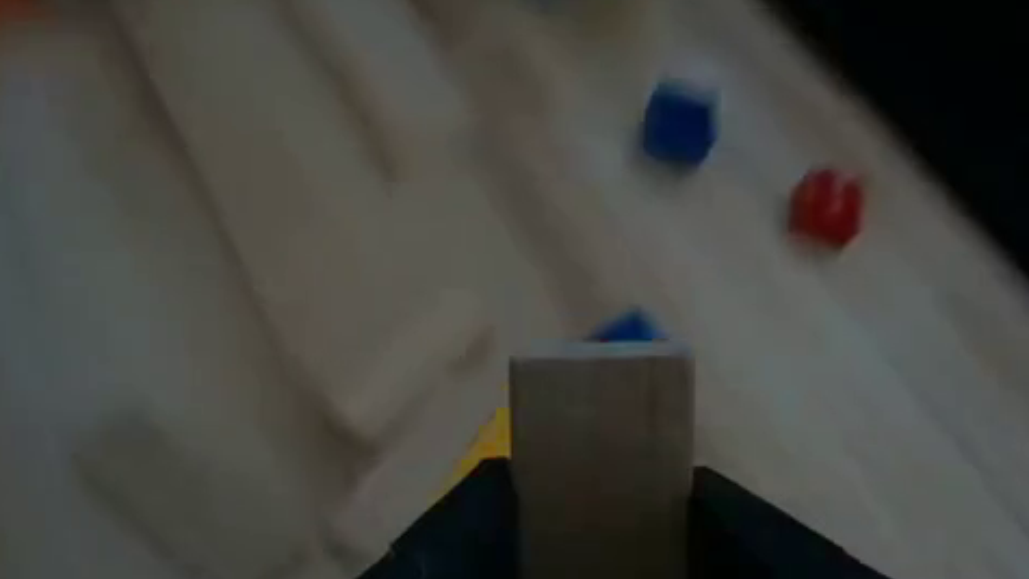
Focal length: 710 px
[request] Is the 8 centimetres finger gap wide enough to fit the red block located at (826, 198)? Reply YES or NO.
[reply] YES.
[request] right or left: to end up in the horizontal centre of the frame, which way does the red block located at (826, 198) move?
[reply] Left.
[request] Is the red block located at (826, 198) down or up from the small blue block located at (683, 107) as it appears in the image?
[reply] Down.
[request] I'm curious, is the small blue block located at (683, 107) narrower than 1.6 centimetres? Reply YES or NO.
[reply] NO.
